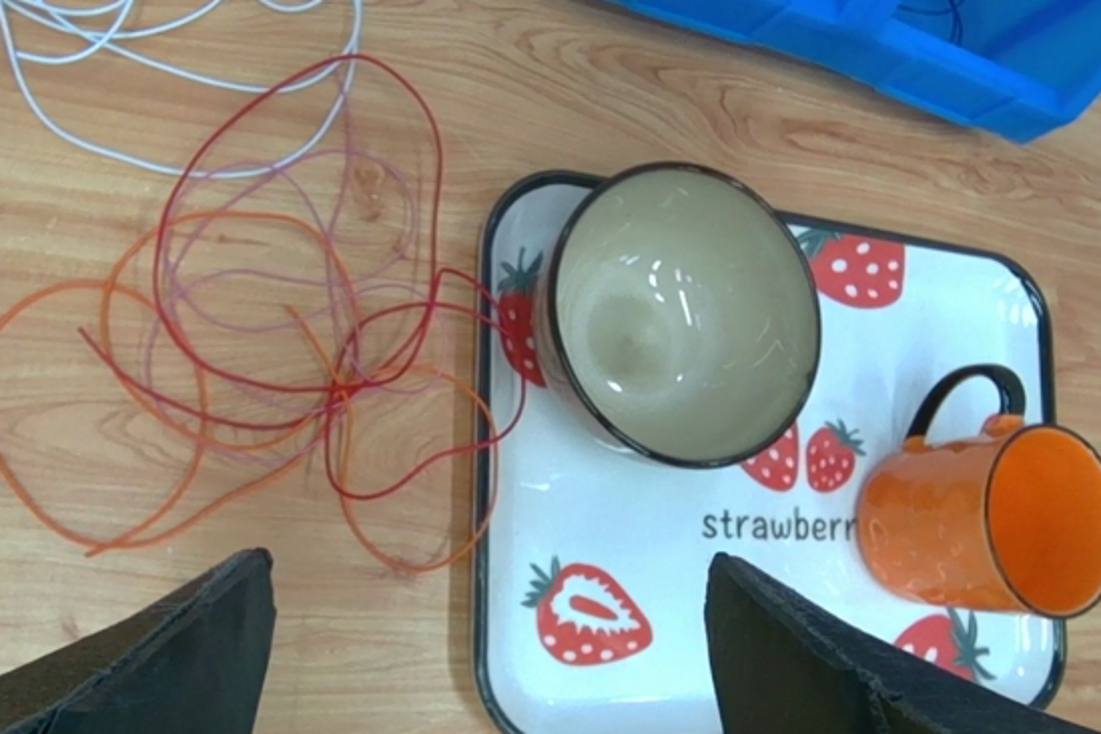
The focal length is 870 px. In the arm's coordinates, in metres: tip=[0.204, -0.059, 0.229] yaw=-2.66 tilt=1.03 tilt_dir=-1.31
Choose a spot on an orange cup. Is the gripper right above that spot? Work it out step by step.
Orange cup: pixel (1029, 506)
Going straight down, the gripper lands at: (305, 565)
Error right in the image ≈ 0.348 m
Error up in the image ≈ 0.034 m
Image right, in the arm's axes = (cos(yaw), sin(yaw)) = (cos(-2.66), sin(-2.66)) = (-0.886, -0.463)
Image up, in the arm's axes = (-sin(yaw), cos(yaw)) = (0.463, -0.886)
Move = error right × image right + error up × image up = 0.348 × (-0.886, -0.463) + 0.034 × (0.463, -0.886) = (-0.293, -0.191) m
Target = tip + move = (0.204, -0.059) + (-0.293, -0.191) = (-0.089, -0.250) m
Distance to move = √((-0.293)² + (-0.191)²) = 0.350 m
Lined up (within 0.02 m)? 0.350 ≥ 0.02, so no
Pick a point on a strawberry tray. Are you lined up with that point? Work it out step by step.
Strawberry tray: pixel (608, 532)
Going straight down, the gripper lands at: (305, 565)
Error right in the image ≈ 0.140 m
Error up in the image ≈ 0.017 m
Image right, in the arm's axes = (cos(yaw), sin(yaw)) = (cos(-2.66), sin(-2.66)) = (-0.886, -0.463)
Image up, in the arm's axes = (-sin(yaw), cos(yaw)) = (0.463, -0.886)
Move = error right × image right + error up × image up = 0.140 × (-0.886, -0.463) + 0.017 × (0.463, -0.886) = (-0.116, -0.080) m
Target = tip + move = (0.204, -0.059) + (-0.116, -0.080) = (0.088, -0.139) m
Distance to move = √((-0.116)² + (-0.080)²) = 0.141 m
Lined up (within 0.02 m)? 0.141 ≥ 0.02, so no
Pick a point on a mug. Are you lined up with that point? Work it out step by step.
Mug: pixel (674, 297)
Going straight down, the gripper lands at: (305, 565)
Error right in the image ≈ 0.164 m
Error up in the image ≈ 0.129 m
Image right, in the arm's axes = (cos(yaw), sin(yaw)) = (cos(-2.66), sin(-2.66)) = (-0.886, -0.463)
Image up, in the arm's axes = (-sin(yaw), cos(yaw)) = (0.463, -0.886)
Move = error right × image right + error up × image up = 0.164 × (-0.886, -0.463) + 0.129 × (0.463, -0.886) = (-0.086, -0.190) m
Target = tip + move = (0.204, -0.059) + (-0.086, -0.190) = (0.118, -0.249) m
Distance to move = √((-0.086)² + (-0.190)²) = 0.209 m
Lined up (within 0.02 m)? 0.209 ≥ 0.02, so no
